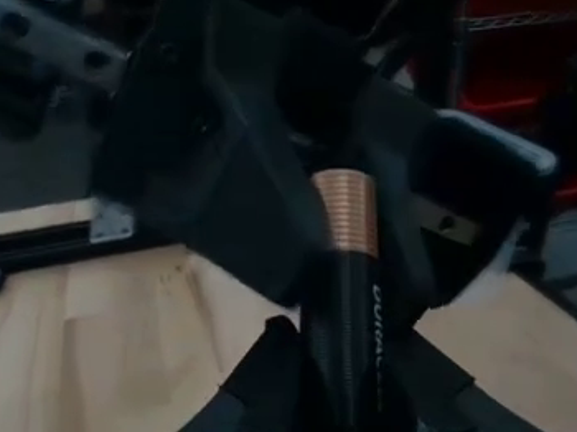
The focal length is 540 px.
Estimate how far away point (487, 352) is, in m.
0.469
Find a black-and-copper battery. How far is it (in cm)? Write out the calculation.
Location: (342, 312)
Opposite edges: (300, 313), (381, 311)
Apparent span = √((381 - 300)² + (313 - 311)²) = 81 px
Actual span ≈ 1.4 cm
Distance = focal length × actual span / apparent span = 540 × 1.4 / 81 = 9.3 cm
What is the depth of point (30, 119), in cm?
15.3
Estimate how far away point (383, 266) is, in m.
0.098
